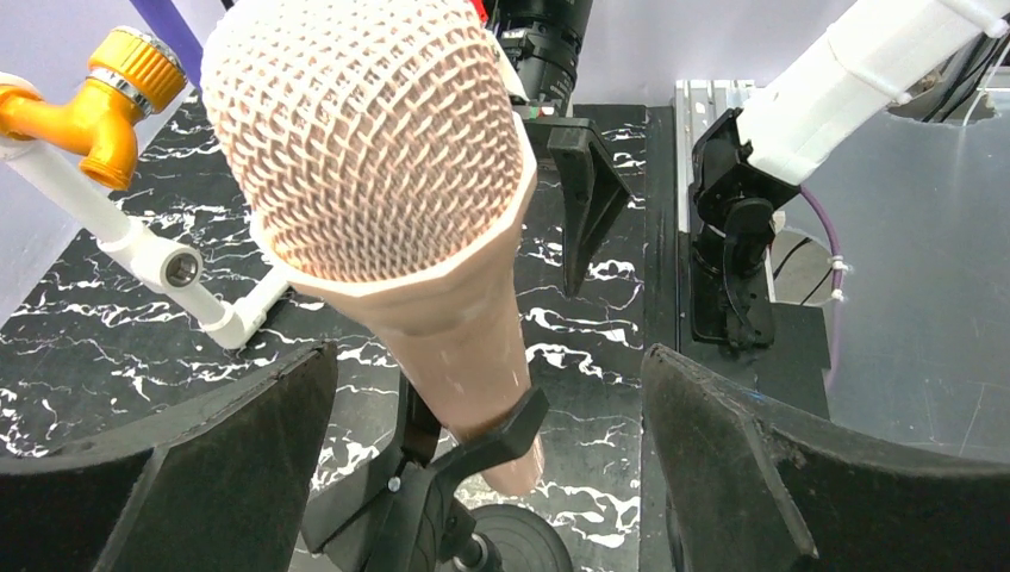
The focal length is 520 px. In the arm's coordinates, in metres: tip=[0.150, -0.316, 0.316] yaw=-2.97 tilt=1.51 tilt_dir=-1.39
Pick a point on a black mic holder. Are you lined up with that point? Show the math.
Black mic holder: at (387, 521)
Spot straight below the gripper: (533, 544)
Offset right in the picture ~ -0.030 m
Offset up in the picture ~ -0.040 m (measured parallel to the ground, though from here the point appears above the landing spot)
Picture right, in the arm's axes = (cos(yaw), sin(yaw)) = (cos(-2.97), sin(-2.97)) = (-0.985, -0.171)
Picture up, in the arm's axes = (-sin(yaw), cos(yaw)) = (0.171, -0.985)
Move = offset right * picture right + offset up * picture up = -0.030 * (-0.985, -0.171) + (-0.040) * (0.171, -0.985) = (0.023, 0.045) m
Goal = tip + move = (0.150, -0.316) + (0.023, 0.045) = (0.173, -0.271) m
Distance to move = sqrt(0.023**2 + 0.045**2) = 0.051 m
Lined up (within 0.02 m)? 0.051 >= 0.02, so no
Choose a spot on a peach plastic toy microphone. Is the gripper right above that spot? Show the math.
Peach plastic toy microphone: at (366, 124)
Spot straight below the gripper: (533, 544)
Offset right in the picture ~ -0.006 m
Offset up in the picture ~ -0.016 m (measured parallel to the ground, though from here the point appears above the landing spot)
Picture right, in the arm's axes = (cos(yaw), sin(yaw)) = (cos(-2.97), sin(-2.97)) = (-0.985, -0.171)
Picture up, in the arm's axes = (-sin(yaw), cos(yaw)) = (0.171, -0.985)
Move = offset right * picture right + offset up * picture up = -0.006 * (-0.985, -0.171) + (-0.016) * (0.171, -0.985) = (0.003, 0.017) m
Goal = tip + move = (0.150, -0.316) + (0.003, 0.017) = (0.153, -0.299) m
Distance to move = sqrt(0.003**2 + 0.017**2) = 0.017 m
Lined up (within 0.02 m)? 0.017 < 0.02, so yes
